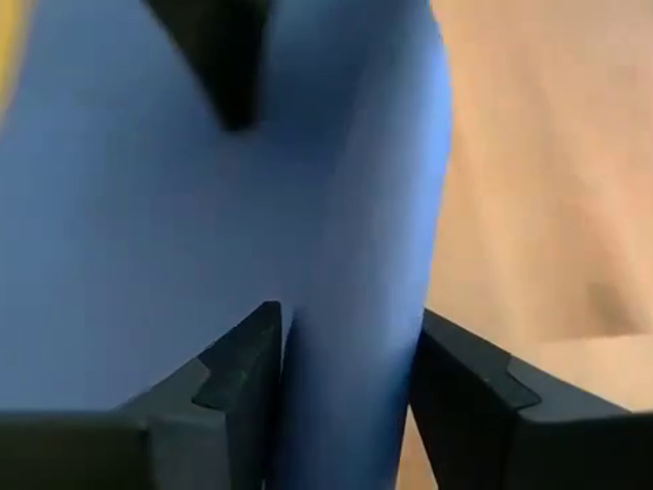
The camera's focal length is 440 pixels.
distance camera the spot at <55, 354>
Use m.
About 0.153 m
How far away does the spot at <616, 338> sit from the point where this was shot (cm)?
About 15.7 cm
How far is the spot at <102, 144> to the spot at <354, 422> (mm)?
About 173 mm
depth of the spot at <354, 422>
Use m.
About 0.074 m
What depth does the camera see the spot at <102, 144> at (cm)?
About 19.0 cm
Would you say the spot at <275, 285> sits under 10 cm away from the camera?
No
